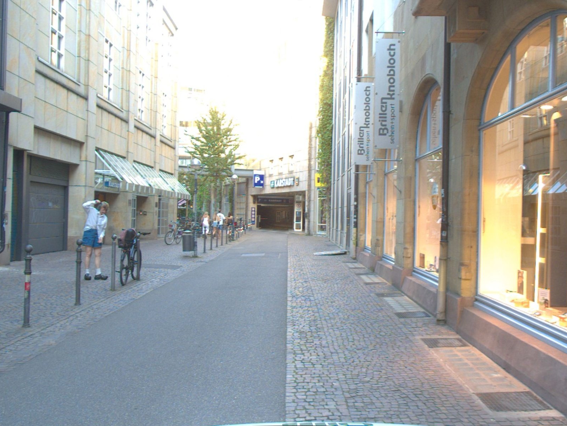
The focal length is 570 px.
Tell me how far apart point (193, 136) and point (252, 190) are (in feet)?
52.4

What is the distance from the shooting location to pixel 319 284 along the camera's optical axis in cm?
1249

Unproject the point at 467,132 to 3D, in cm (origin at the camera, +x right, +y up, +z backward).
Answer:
(239, 99, -737)

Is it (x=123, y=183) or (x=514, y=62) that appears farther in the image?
(x=123, y=183)

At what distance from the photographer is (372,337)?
711cm

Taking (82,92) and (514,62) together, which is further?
(82,92)

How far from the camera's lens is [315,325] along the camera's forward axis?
7.94 m

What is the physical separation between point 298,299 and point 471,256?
384 centimetres

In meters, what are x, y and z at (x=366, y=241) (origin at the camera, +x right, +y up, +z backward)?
(2.77, -0.92, -18.94)

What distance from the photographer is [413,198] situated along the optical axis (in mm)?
11198

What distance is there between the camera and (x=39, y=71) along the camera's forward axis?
17.4 metres

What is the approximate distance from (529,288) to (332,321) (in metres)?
2.73

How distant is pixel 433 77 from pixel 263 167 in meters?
44.1

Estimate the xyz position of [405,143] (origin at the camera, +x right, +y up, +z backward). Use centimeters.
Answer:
(248, 133, -1150)

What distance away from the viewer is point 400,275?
38.3ft

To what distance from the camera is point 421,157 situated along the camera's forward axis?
11.0 metres

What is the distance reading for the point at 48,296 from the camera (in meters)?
10.5

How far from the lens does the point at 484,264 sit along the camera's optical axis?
285 inches

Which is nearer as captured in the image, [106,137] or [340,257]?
[340,257]

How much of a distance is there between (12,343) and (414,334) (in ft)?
16.2

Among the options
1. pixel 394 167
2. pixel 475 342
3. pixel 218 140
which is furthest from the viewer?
pixel 218 140

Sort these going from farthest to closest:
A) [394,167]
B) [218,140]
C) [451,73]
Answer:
[218,140], [394,167], [451,73]

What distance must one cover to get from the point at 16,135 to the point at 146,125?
1463cm
